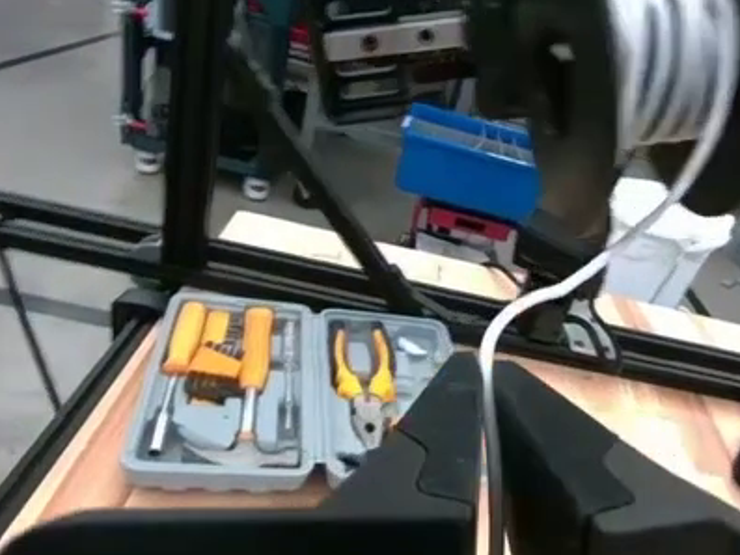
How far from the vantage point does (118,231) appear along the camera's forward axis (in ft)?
2.054

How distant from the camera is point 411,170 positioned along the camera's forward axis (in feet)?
6.481

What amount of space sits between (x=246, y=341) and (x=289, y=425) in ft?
0.327

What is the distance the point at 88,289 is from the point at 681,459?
1.642 metres

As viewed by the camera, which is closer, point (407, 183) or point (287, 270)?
point (287, 270)

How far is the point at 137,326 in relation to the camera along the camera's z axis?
20.98 inches

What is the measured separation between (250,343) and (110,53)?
3684mm

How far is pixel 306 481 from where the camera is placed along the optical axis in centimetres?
42.0

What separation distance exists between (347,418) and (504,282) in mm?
331

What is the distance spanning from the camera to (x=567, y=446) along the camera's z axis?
6.9 cm

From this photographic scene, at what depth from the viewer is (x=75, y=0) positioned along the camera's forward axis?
4.410 metres

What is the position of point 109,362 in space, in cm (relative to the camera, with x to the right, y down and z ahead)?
(-20.1, 6.6, 48.9)

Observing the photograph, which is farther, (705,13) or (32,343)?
(32,343)

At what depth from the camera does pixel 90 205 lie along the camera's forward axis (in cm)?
215.5

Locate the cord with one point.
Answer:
(548, 295)

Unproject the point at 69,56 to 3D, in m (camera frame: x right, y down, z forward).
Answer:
(-1.606, -1.191, 3.405)

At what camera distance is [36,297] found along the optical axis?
5.566 feet

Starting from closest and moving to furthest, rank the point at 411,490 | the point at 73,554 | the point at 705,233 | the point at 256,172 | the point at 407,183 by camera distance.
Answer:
the point at 73,554, the point at 411,490, the point at 705,233, the point at 407,183, the point at 256,172
